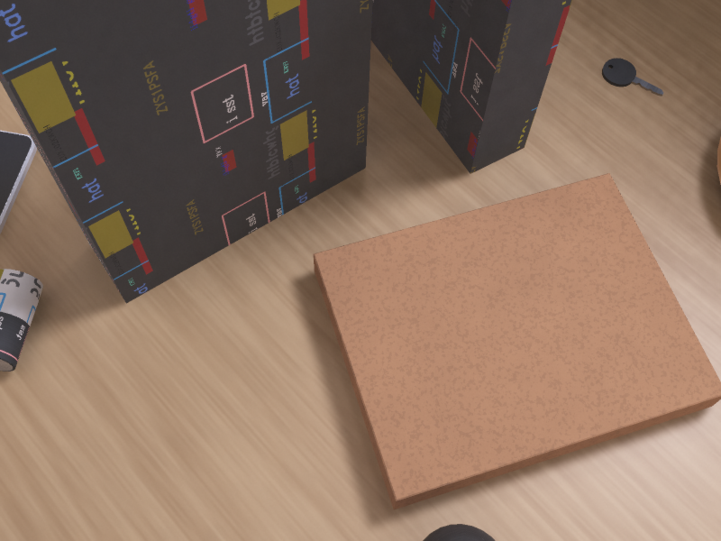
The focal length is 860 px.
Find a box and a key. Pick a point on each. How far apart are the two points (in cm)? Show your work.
Box: pixel (509, 337), depth ≈ 56.7 cm
Key: pixel (625, 76), depth ≈ 69.8 cm
Offset across the image ≈ 23.3 cm
Depth offset = 69.8 - 56.7 = 13.1 cm
Distance = √(offset across the image² + depth offset²) = √(23.3² + 13.1²) = 26.7 cm
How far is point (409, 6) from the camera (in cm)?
61.9
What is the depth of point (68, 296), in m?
0.60
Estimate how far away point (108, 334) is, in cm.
59.2
